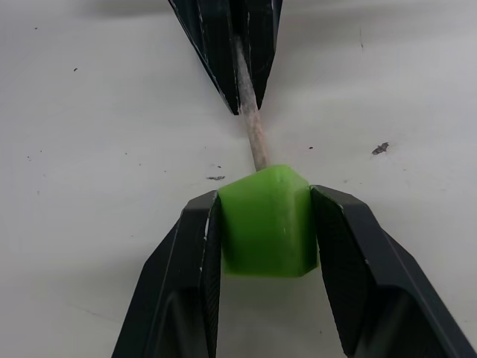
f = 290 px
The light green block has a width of 1.1 inches.
